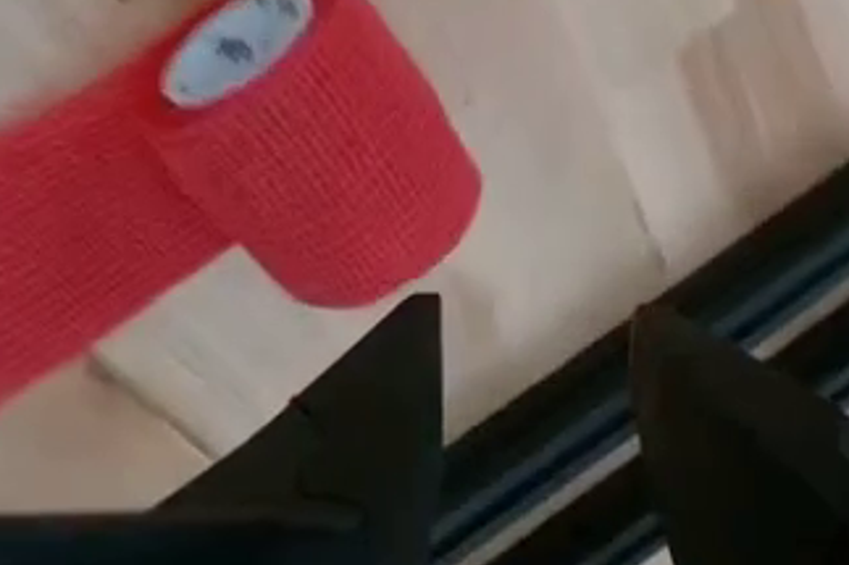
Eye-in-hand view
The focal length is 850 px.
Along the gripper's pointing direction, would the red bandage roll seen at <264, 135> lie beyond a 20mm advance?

yes

